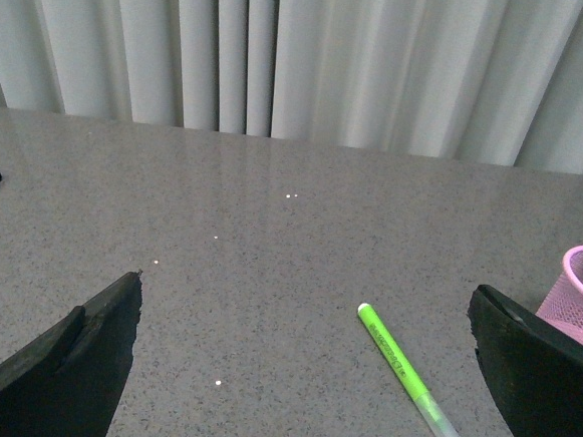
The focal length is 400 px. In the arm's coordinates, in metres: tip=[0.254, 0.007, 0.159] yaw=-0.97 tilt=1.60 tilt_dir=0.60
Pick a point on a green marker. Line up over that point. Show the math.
Green marker: at (433, 416)
Where the gripper would land: below the image
Error right in the image ≈ 0.123 m
Error up in the image ≈ 0.106 m
Image right, in the arm's axes = (cos(yaw), sin(yaw)) = (cos(-0.97), sin(-0.97)) = (0.565, -0.825)
Image up, in the arm's axes = (-sin(yaw), cos(yaw)) = (0.825, 0.565)
Move = error right × image right + error up × image up = 0.123 × (0.565, -0.825) + 0.106 × (0.825, 0.565) = (0.157, -0.042) m
New position = tip + move = (0.254, 0.007) + (0.157, -0.042) = (0.411, -0.035) m
Length of the move = √(0.157² + (-0.042)²) = 0.163 m
Already lined up (within 0.02 m)? 0.163 ≥ 0.02, so no
